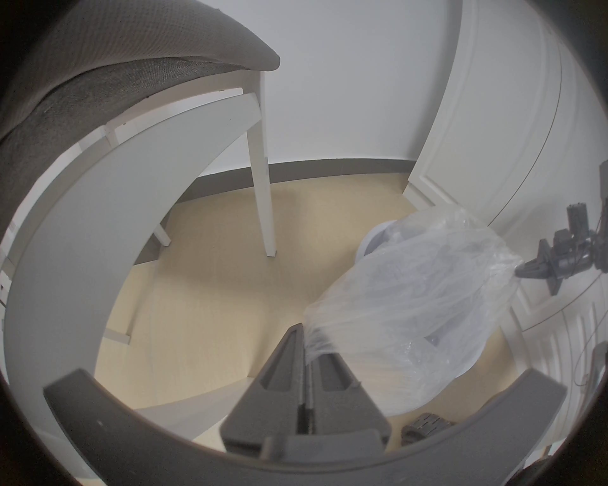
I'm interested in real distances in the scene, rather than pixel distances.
Prompt: Please give distance of the spot at x=356, y=96 from the spot at x=272, y=152.
Response: It's about 40.9 centimeters.

Prompt: Range to the spot at x=272, y=152?
Response: Roughly 59.6 centimeters from the viewpoint.

Prompt: Range to the spot at x=435, y=188?
Response: 54.3 centimeters or so.

Prompt: What distance separates the spot at x=285, y=297 from the camera?
Response: Around 39.5 centimeters.

